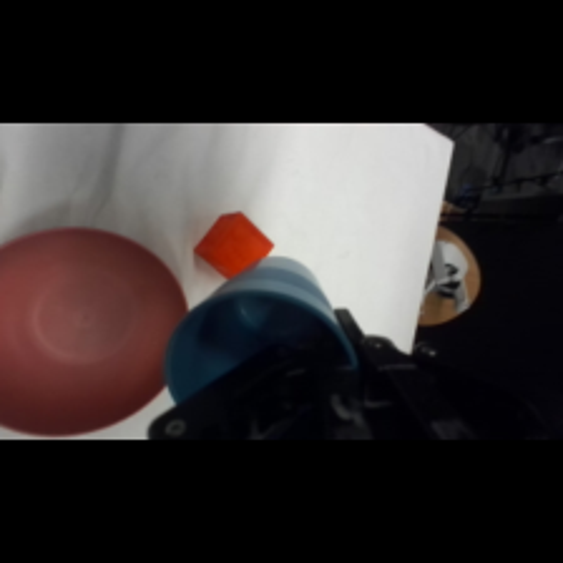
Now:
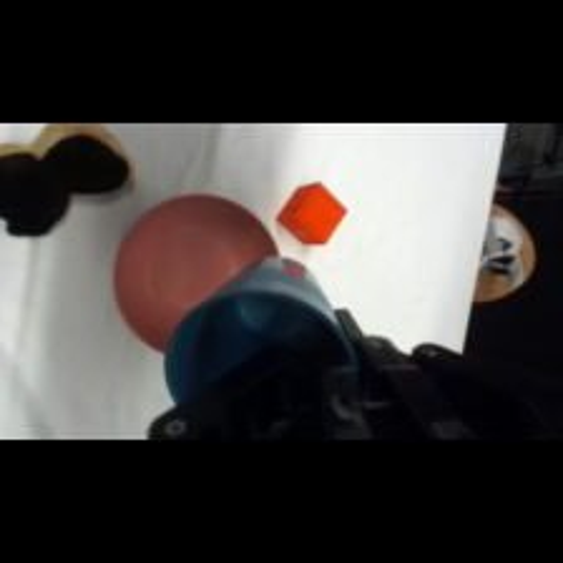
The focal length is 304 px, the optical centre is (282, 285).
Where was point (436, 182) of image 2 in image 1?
[378, 211]
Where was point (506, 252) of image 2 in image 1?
[453, 277]
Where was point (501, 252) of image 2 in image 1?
[448, 278]
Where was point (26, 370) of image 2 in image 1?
out of view
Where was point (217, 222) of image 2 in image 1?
[111, 256]
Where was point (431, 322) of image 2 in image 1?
hidden
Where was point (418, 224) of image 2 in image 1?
[360, 255]
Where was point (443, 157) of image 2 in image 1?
[386, 186]
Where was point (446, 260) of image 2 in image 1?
[389, 291]
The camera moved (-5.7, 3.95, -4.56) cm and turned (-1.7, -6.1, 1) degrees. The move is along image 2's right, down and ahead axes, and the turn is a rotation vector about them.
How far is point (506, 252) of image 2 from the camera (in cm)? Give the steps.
Same point in image 1: (453, 277)
Lens distortion: small
With the camera's turn undone = (453, 277) rotated by (1.7, 6.1, -1) degrees = (499, 264)
Parallax in y = 264 − 252 = 12 px
Pixels from centre = 264 − 285 = -21 px
Depth = (focal length × move down − pixels from centre × move ahead) / parallax = (304 × 3.95 − (-21) × (-4.56)) / 12 = (1200.8 − 95.76) / 12 = 1105.04 / 12 = 92.1 cm
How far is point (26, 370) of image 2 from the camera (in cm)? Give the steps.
Same point in image 1: out of view, so can't triangulate
Depth by eye ≈ 31.2 cm
